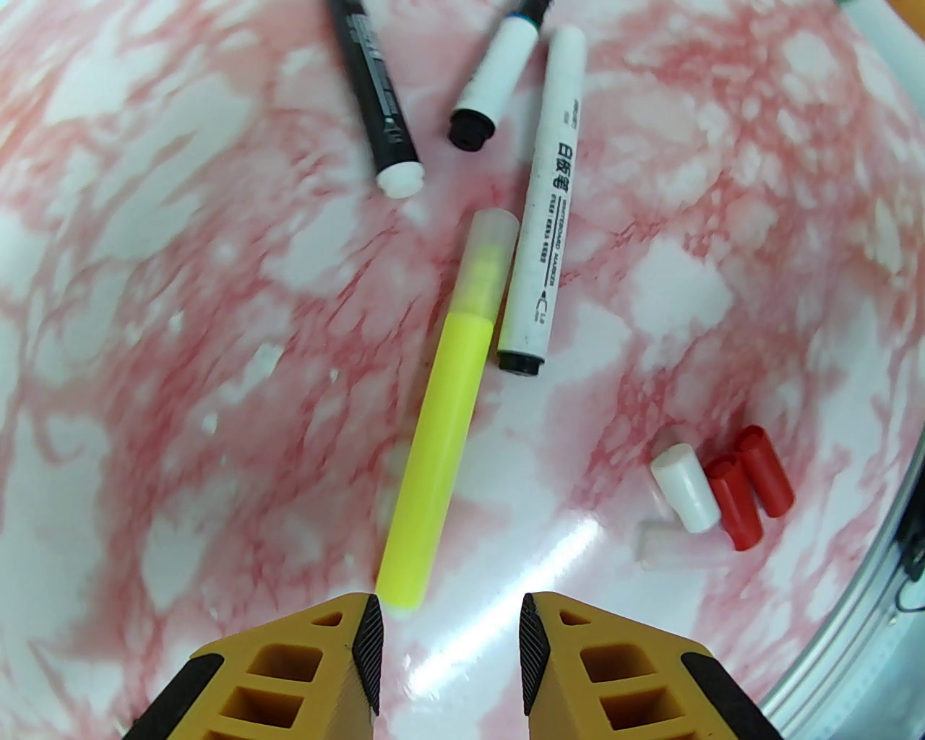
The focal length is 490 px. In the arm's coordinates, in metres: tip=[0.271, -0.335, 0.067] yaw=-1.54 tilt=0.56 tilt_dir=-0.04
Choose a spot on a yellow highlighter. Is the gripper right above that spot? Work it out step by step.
Yellow highlighter: at (438, 443)
Going straight down, the gripper lands at: (415, 538)
Offset right in the image ≈ 0.007 m
Offset up in the image ≈ 0.030 m
Image right, in the arm's axes = (cos(yaw), sin(yaw)) = (cos(-1.54), sin(-1.54)) = (0.031, -1.000)
Image up, in the arm's axes = (-sin(yaw), cos(yaw)) = (1.000, 0.031)
Move = offset right · image right + offset up · image up = 0.007 · (0.031, -1.000) + 0.030 · (1.000, 0.031) = (0.030, -0.006) m
New position = tip + move = (0.271, -0.335) + (0.030, -0.006) = (0.301, -0.341) m
Distance to move = √(0.030² + (-0.006)²) = 0.031 m
Lined up (within 0.02 m)? 0.031 ≥ 0.02, so no
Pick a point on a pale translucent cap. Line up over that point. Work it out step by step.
Pale translucent cap: at (480, 281)
Going straight down, the gripper lands at: (415, 538)
Offset right in the image ≈ 0.019 m
Offset up in the image ≈ 0.078 m
Image right, in the arm's axes = (cos(yaw), sin(yaw)) = (cos(-1.54), sin(-1.54)) = (0.031, -1.000)
Image up, in the arm's axes = (-sin(yaw), cos(yaw)) = (1.000, 0.031)
Move = offset right · image right + offset up · image up = 0.019 · (0.031, -1.000) + 0.078 · (1.000, 0.031) = (0.079, -0.017) m
New position = tip + move = (0.271, -0.335) + (0.079, -0.017) = (0.350, -0.352) m
Distance to move = √(0.079² + (-0.017)²) = 0.081 m
Already lined up (within 0.02 m)? 0.081 ≥ 0.02, so no
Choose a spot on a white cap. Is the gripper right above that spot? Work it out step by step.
White cap: at (679, 474)
Going straight down, the gripper lands at: (415, 538)
Offset right in the image ≈ 0.090 m
Offset up in the image ≈ 0.016 m
Image right, in the arm's axes = (cos(yaw), sin(yaw)) = (cos(-1.54), sin(-1.54)) = (0.031, -1.000)
Image up, in the arm's axes = (-sin(yaw), cos(yaw)) = (1.000, 0.031)
Move = offset right · image right + offset up · image up = 0.090 · (0.031, -1.000) + 0.016 · (1.000, 0.031) = (0.019, -0.090) m
New position = tip + move = (0.271, -0.335) + (0.019, -0.090) = (0.290, -0.425) m
Distance to move = √(0.019² + (-0.090)²) = 0.092 m
Lined up (within 0.02 m)? 0.092 ≥ 0.02, so no
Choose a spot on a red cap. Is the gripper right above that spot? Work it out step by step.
Red cap: at (727, 479)
Going straight down, the gripper lands at: (415, 538)
Offset right in the image ≈ 0.109 m
Offset up in the image ≈ 0.013 m
Image right, in the arm's axes = (cos(yaw), sin(yaw)) = (cos(-1.54), sin(-1.54)) = (0.031, -1.000)
Image up, in the arm's axes = (-sin(yaw), cos(yaw)) = (1.000, 0.031)
Move = offset right · image right + offset up · image up = 0.109 · (0.031, -1.000) + 0.013 · (1.000, 0.031) = (0.016, -0.109) m
New position = tip + move = (0.271, -0.335) + (0.016, -0.109) = (0.287, -0.444) m
Distance to move = √(0.016² + (-0.109)²) = 0.110 m
Lined up (within 0.02 m)? 0.110 ≥ 0.02, so no
